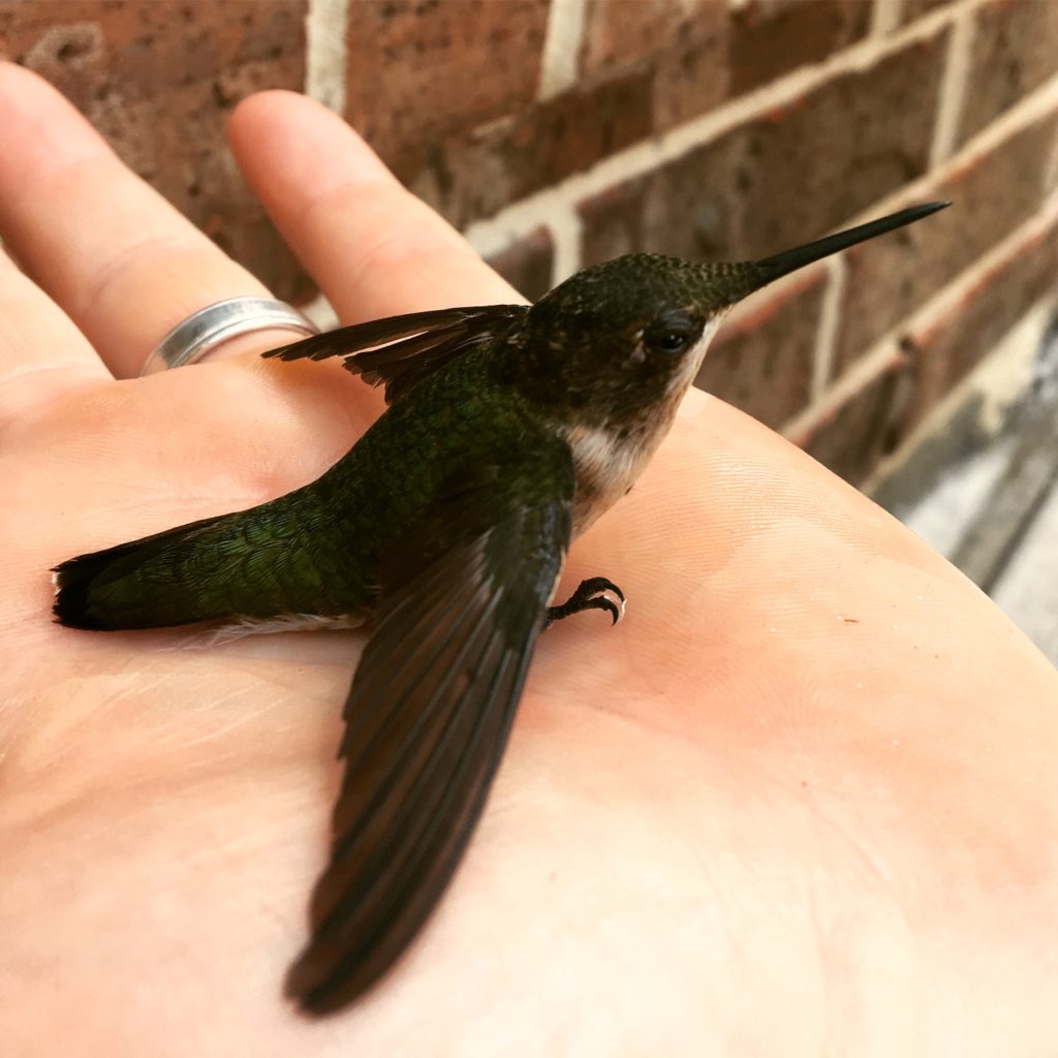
Question: Is the silver ring at x=222, y=331 further away from the camera than the hummingbird at x=441, y=558?
Answer: yes

Question: From the camera, how far is pixel x=912, y=16?
Answer: 28.5 cm

Question: How far away does pixel x=615, y=60 sit from the point where this was shot?
Answer: 23.3 cm

Question: How far does the hummingbird at x=441, y=558 sit from the silver ring at x=222, y=331?
Answer: 5.7 cm

Question: Between pixel x=548, y=533 and pixel x=912, y=16, what's the distance?
Answer: 16.5 cm

